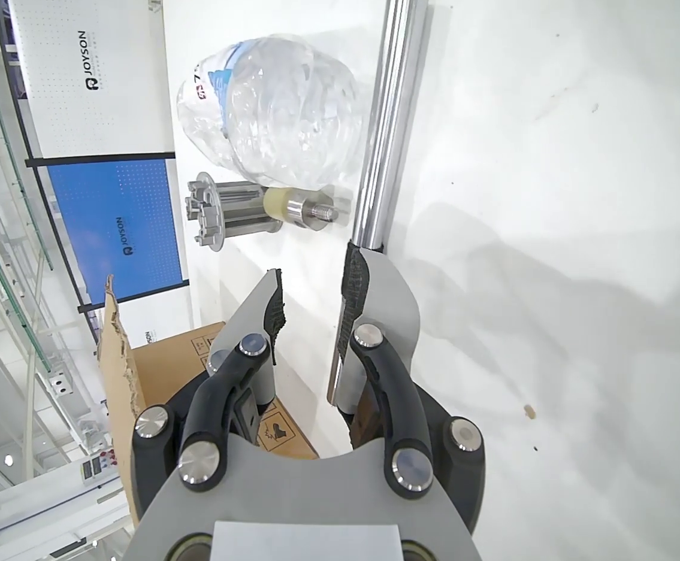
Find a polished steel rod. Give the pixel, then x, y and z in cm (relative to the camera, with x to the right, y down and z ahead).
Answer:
(393, 112), at (2.1, -7.1, 11.6)

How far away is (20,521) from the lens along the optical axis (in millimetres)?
2453

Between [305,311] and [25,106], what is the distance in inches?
126.01

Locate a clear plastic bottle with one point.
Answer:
(280, 122)

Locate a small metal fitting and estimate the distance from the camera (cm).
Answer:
(241,214), 19.1 cm

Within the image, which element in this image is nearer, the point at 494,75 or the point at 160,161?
the point at 494,75

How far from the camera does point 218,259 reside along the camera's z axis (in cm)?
35.5

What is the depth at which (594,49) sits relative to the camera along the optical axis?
0.067 metres

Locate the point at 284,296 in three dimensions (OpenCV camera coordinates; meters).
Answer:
(-0.051, 0.013, 0.242)

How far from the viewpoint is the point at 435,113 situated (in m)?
0.104

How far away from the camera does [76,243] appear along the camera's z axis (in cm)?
225.8

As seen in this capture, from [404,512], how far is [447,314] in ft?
0.272

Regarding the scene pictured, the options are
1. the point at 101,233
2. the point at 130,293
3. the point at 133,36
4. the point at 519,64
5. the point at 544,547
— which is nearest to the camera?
the point at 519,64

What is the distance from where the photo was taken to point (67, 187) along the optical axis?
202.2 centimetres

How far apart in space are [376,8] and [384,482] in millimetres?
162

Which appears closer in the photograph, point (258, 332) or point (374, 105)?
point (258, 332)

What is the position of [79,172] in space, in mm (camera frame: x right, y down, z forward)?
(-2156, -889, 2028)

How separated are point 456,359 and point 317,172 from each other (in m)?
0.107

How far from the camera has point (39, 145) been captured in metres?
1.828

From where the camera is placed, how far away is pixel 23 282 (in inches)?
123.59
